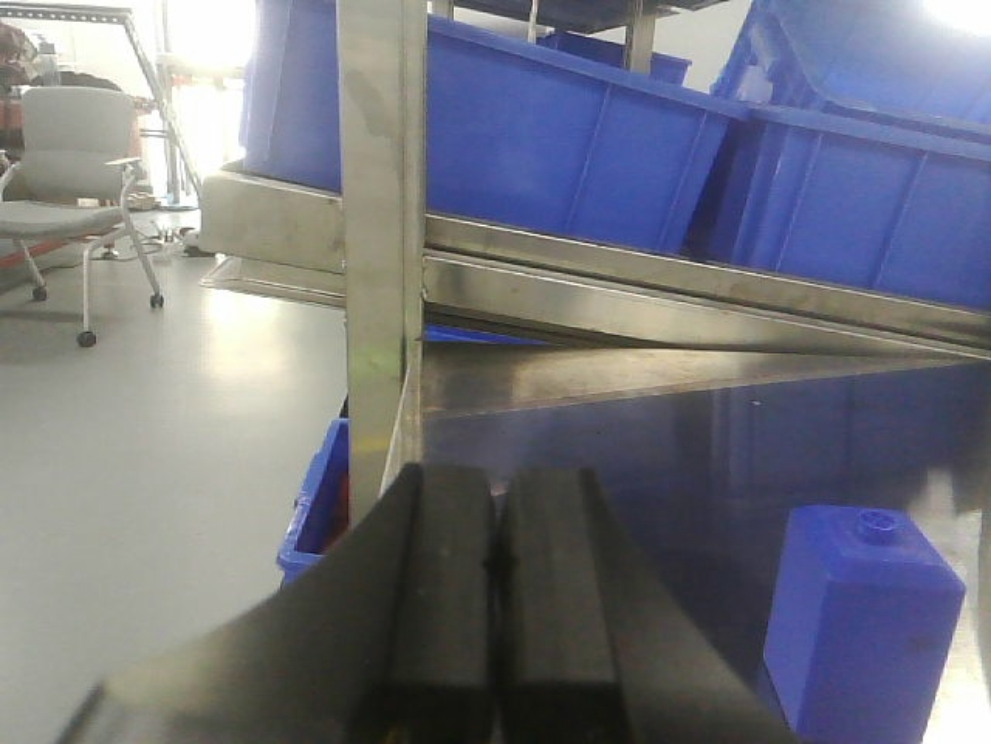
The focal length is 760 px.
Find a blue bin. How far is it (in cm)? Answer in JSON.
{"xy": [841, 200], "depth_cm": 70.7}
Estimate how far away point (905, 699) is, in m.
0.261
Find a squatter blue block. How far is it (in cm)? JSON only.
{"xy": [869, 600], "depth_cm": 25.0}
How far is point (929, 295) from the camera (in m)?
0.741
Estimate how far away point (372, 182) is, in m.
0.594
